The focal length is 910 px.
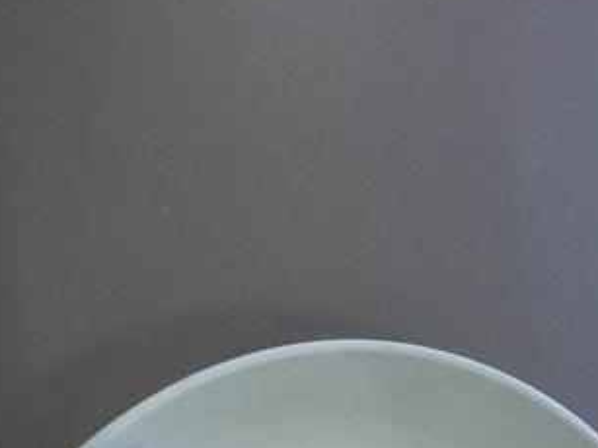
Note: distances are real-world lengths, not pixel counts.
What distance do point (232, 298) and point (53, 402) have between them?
5.4cm

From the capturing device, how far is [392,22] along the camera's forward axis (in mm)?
276

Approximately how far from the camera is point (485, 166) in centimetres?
27.3

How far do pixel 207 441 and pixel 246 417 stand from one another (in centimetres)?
1.1

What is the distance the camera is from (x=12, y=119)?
0.234m

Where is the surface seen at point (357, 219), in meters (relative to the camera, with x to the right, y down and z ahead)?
(0.016, -0.001, 0.256)

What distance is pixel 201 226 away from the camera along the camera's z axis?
24.2cm

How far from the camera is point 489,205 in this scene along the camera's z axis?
27.0cm

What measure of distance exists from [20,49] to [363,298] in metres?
0.113

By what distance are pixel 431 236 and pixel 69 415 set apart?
0.113 metres

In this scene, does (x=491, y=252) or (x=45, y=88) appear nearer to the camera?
(x=45, y=88)

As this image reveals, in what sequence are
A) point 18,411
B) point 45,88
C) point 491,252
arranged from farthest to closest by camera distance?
point 491,252, point 45,88, point 18,411

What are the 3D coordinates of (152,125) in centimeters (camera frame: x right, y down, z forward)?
(-3.9, -2.6, 24.5)

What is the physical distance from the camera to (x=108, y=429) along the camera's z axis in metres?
0.191

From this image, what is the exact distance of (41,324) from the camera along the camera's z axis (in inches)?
8.74

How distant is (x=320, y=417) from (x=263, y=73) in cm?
9.8

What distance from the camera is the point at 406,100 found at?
0.271 m

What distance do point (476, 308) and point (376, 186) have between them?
45 mm

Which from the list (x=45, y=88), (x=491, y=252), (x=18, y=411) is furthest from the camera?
(x=491, y=252)

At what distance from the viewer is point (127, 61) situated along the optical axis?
0.248m

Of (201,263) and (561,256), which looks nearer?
(201,263)

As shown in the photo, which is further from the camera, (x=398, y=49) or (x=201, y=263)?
(x=398, y=49)

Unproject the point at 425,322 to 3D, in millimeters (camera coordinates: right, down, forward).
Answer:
(35, 28, 254)
